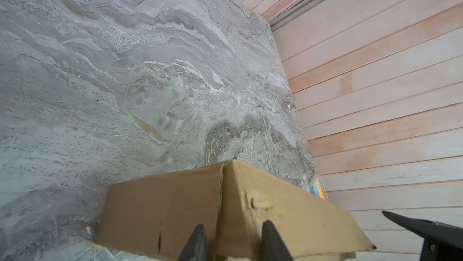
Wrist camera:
If the jaws kept going straight ahead, would they pass within 3 centimetres of the cardboard at (228,196)? True or false?
True
